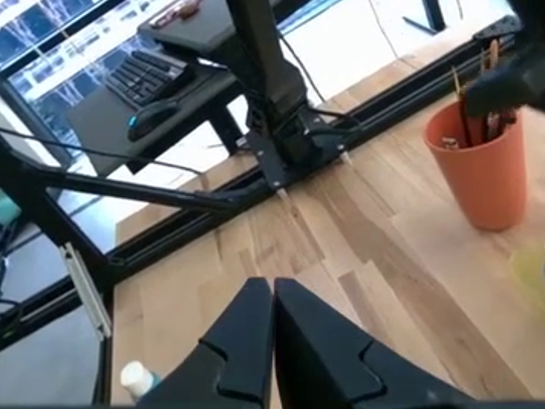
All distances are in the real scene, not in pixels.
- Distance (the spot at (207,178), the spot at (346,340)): 0.83 m
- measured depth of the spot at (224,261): 0.70 m
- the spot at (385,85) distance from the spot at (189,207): 0.39 m
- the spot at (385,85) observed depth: 0.84 m
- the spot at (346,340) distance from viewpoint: 0.07 m
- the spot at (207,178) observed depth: 0.89 m
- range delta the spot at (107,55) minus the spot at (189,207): 2.75 m
